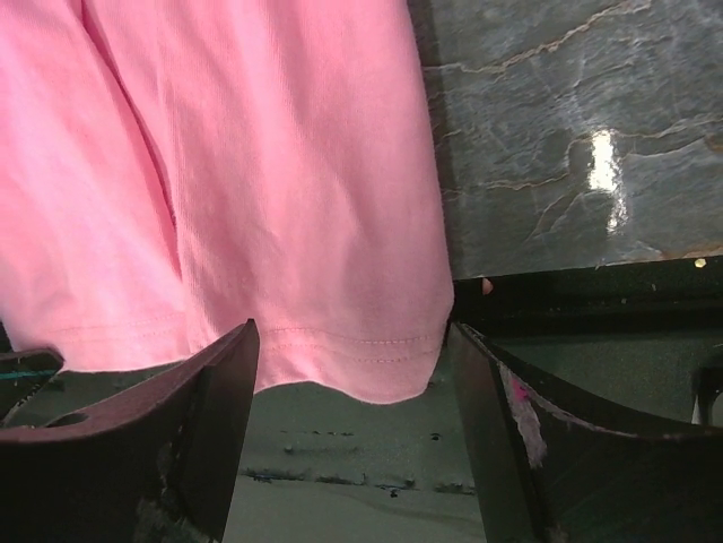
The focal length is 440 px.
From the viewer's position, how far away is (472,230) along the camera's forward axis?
0.475ft

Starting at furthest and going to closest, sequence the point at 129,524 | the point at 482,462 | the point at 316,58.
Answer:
the point at 316,58, the point at 482,462, the point at 129,524

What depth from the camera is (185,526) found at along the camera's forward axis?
0.088 m

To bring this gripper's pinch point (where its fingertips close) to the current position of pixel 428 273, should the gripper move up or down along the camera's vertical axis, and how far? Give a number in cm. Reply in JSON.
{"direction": "up", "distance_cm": 2.1}

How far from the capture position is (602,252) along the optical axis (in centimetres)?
13.3

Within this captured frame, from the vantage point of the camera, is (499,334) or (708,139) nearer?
(708,139)

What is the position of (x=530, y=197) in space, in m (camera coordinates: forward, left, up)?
(0.136, -0.053, 0.023)

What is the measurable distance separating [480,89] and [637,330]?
90 millimetres

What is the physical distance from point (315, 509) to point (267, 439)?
0.125 feet

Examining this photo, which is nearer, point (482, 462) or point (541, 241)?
point (482, 462)

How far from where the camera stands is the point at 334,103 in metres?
0.138

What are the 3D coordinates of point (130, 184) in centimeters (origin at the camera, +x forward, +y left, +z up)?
(17.3, 9.0, 3.5)

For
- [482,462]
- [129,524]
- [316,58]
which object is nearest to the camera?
[129,524]

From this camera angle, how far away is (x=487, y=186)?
0.459 ft

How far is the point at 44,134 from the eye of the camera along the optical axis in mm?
185

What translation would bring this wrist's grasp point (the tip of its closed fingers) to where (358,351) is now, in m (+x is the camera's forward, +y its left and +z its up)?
(0.006, -0.002, -0.007)

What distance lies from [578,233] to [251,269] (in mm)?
112

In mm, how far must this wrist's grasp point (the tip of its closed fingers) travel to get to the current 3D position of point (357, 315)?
7

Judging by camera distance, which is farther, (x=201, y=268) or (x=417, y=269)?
(x=201, y=268)

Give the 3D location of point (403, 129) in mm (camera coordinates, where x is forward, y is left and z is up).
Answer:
(135, -14, 44)

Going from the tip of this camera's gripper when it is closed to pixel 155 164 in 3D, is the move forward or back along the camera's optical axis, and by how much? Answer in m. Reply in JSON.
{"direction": "forward", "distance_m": 0.027}

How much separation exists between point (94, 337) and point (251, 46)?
6.11 inches

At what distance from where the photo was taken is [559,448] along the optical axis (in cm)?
7.0

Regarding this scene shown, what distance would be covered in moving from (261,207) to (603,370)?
0.418ft

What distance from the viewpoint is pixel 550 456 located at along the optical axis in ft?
0.241

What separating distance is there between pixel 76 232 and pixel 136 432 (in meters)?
0.167

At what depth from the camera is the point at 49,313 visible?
217 mm
